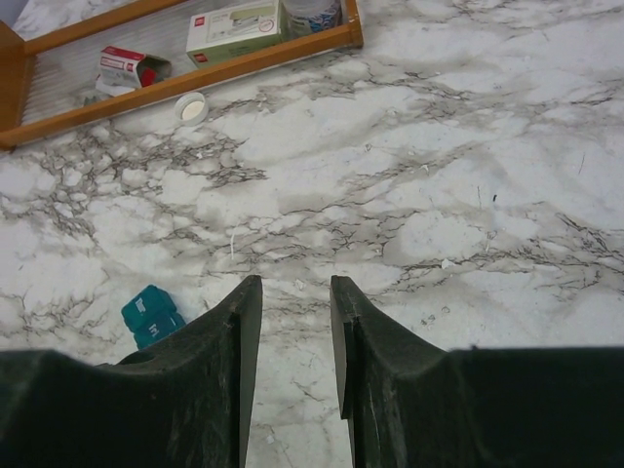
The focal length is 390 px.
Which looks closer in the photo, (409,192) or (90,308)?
(409,192)

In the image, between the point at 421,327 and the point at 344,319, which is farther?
the point at 421,327

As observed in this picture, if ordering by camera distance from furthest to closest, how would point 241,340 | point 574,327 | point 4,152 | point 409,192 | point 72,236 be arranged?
point 4,152 > point 72,236 > point 409,192 > point 574,327 > point 241,340

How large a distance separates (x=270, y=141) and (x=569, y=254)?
28.6cm

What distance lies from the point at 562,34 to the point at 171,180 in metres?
0.41

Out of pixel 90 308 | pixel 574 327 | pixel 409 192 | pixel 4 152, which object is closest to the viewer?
pixel 574 327

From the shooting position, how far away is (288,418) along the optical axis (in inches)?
11.64

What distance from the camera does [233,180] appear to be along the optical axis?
1.292ft

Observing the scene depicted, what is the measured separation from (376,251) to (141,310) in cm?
21.3

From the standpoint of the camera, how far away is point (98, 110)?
1.490 feet

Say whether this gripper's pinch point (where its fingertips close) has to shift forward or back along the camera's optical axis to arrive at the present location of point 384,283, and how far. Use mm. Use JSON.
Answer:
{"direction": "forward", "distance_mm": 165}

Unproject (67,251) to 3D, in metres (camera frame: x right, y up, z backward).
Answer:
(-0.272, -0.017, -0.420)

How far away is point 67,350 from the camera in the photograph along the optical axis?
37.3cm

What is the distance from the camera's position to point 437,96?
1.201 feet

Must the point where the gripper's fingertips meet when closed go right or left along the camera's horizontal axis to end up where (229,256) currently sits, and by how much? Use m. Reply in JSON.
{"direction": "left", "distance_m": 0.073}

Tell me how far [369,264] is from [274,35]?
26.5 centimetres

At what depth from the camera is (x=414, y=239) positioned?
0.32m

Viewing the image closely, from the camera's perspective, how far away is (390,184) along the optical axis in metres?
0.34

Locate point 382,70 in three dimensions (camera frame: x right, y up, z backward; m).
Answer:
(0.071, 0.171, -0.395)

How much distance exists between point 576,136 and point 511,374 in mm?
360

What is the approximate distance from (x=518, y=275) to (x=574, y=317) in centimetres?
4.6

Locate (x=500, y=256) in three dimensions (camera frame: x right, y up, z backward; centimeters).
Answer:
(14.6, -1.6, -29.8)

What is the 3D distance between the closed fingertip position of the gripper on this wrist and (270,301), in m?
0.19

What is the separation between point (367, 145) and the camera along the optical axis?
367 millimetres

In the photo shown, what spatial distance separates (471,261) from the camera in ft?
0.99

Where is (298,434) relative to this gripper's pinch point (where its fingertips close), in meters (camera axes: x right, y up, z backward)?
(-0.005, -0.132, -0.140)

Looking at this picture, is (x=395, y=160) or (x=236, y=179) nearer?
(x=395, y=160)
